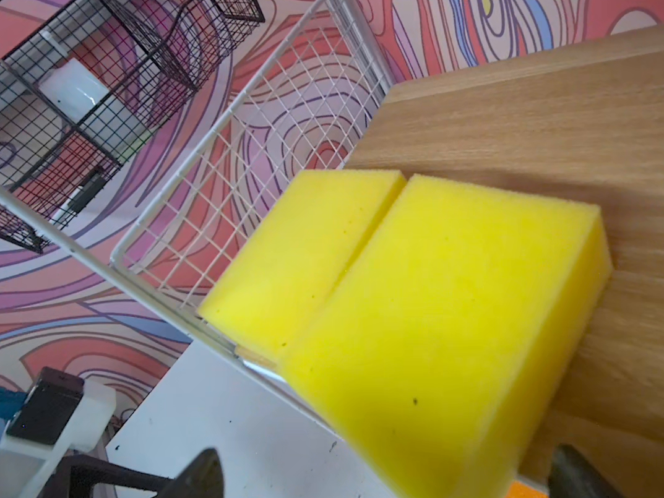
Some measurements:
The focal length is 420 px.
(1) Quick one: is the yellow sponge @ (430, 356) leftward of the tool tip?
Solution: No.
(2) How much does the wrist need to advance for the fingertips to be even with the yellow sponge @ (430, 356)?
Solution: The yellow sponge @ (430, 356): 1.0 inches.
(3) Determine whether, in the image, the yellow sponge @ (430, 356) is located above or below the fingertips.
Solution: In the image, the yellow sponge @ (430, 356) is above the fingertips.
